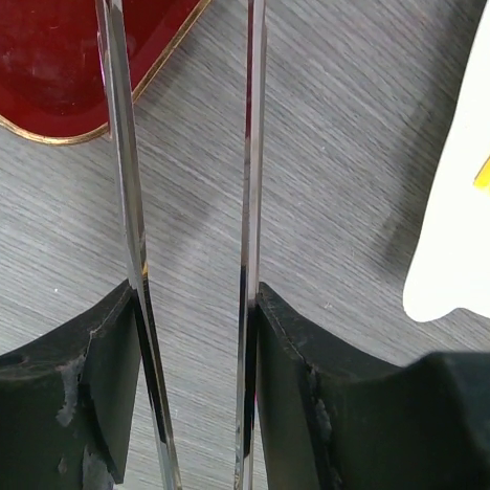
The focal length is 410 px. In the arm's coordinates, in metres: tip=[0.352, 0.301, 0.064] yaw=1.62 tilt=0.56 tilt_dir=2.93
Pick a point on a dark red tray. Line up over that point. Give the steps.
Dark red tray: pixel (15, 49)
Spot straight below the gripper: (181, 244)
Gap right in the picture ~ -0.062 m
Gap up in the picture ~ 0.081 m
Picture right, in the arm's axes = (cos(yaw), sin(yaw)) = (cos(1.62), sin(1.62)) = (-0.049, 0.999)
Picture up, in the arm's axes = (-sin(yaw), cos(yaw)) = (-0.999, -0.049)
Move = gap right * picture right + gap up * picture up = -0.062 * (-0.049, 0.999) + 0.081 * (-0.999, -0.049) = (-0.078, -0.066) m
Target = tip + move = (0.352, 0.301) + (-0.078, -0.066) = (0.274, 0.235) m
Distance to move = sqrt((-0.078)**2 + (-0.066)**2) = 0.102 m
Lined up to begin with (within 0.02 m)? 0.102 >= 0.02, so no
